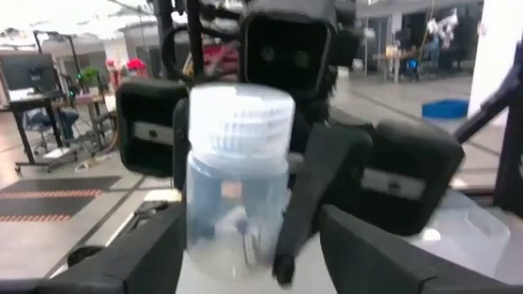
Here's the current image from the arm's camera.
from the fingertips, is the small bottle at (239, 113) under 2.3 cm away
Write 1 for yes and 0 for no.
0
